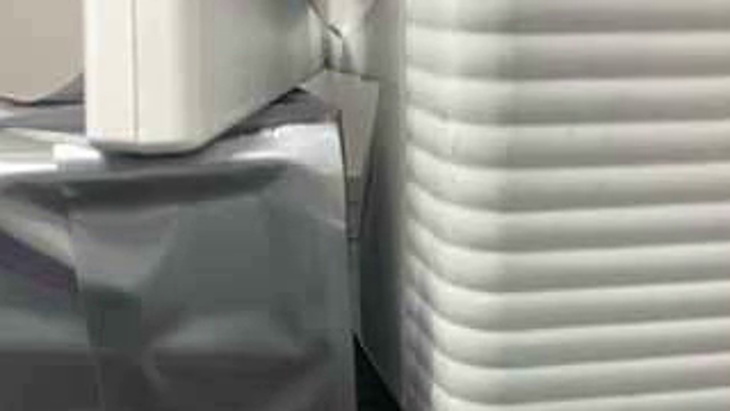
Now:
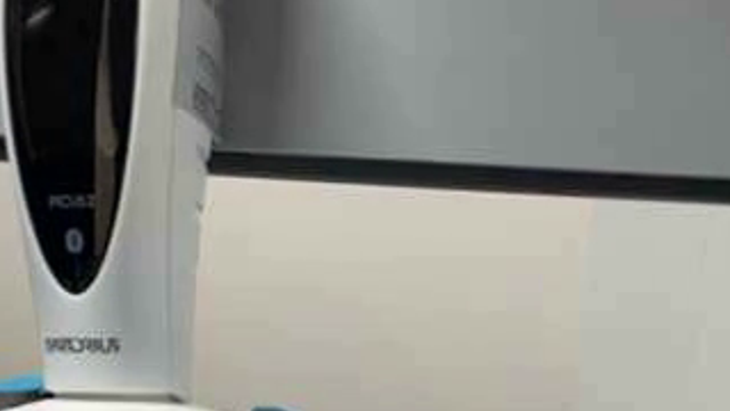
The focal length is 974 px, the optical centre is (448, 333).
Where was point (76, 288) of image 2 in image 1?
out of view
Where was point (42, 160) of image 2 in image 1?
out of view
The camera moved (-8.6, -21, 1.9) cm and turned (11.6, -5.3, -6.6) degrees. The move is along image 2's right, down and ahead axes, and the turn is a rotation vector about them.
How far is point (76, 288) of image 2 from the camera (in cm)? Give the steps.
Same point in image 1: out of view, so can't triangulate
Depth by eye: about 11.9 cm
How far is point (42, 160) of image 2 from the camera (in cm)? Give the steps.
Same point in image 1: out of view, so can't triangulate
Depth by eye: about 11.8 cm
